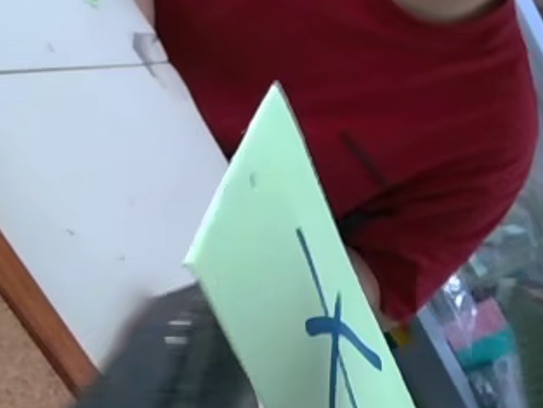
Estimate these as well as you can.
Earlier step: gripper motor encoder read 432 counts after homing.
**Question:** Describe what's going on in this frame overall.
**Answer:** A pale green card or paper with dark blue marker strokes is close to the camera, in front of a person in a red shirt. A white surface with a brown edge is on the left, and some clear plastic packaging is on the right. A dark shape at the bottom is blurred.

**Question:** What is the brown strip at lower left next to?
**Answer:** It runs along the edge of the white surface.

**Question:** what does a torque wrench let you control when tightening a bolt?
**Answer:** the torque applied

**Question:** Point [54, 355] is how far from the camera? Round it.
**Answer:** ~25 centimetres

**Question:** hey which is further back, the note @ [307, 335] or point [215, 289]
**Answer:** the note @ [307, 335]

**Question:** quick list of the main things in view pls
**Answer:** green card, person in a shirt, white surface, brown strip, plastic packaging, blurry dark object

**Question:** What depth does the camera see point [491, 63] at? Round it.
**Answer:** ~72 centimetres

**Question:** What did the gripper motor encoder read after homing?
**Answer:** It read 432 counts.

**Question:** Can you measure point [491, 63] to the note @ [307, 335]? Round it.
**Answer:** ~68 centimetres

